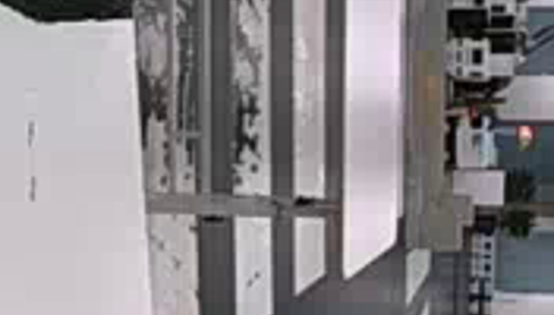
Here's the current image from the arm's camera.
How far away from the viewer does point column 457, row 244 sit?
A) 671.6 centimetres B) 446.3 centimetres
A) 671.6 centimetres
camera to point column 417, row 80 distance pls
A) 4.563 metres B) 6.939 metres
B) 6.939 metres
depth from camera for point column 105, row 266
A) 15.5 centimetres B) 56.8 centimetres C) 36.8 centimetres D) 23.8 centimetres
B) 56.8 centimetres
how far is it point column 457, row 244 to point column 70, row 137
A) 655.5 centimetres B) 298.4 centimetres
A) 655.5 centimetres
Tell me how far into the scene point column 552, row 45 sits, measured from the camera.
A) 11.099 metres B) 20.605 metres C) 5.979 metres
A) 11.099 metres
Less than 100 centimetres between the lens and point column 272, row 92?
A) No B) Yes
A) No
